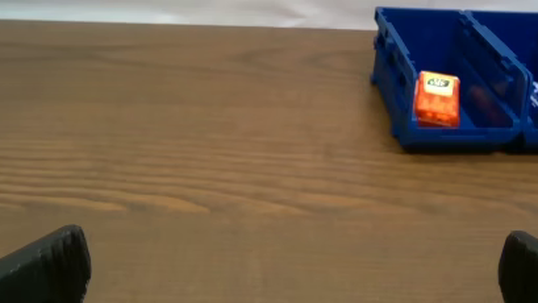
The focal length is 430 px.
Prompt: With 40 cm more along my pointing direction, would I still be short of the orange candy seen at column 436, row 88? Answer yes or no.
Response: no

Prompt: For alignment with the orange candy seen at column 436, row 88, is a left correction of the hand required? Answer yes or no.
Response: no

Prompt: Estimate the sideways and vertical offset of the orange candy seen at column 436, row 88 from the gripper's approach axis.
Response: right 12.0 cm, down 9.4 cm

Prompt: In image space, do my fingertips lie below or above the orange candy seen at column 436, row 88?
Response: below

